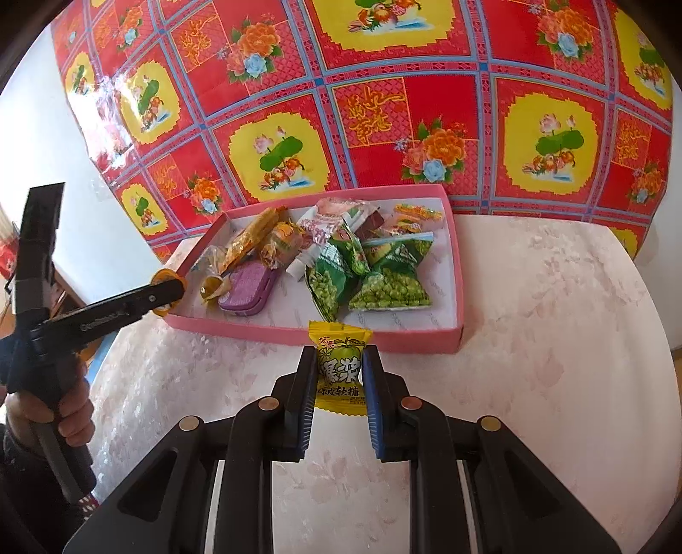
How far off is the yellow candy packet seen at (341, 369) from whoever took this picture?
roughly 0.114 m

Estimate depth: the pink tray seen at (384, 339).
roughly 0.155 m

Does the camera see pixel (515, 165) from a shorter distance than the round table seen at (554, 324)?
no

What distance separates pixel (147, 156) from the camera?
roughly 0.265 m

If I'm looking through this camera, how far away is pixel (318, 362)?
roughly 0.116 m

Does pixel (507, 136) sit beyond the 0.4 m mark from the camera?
no

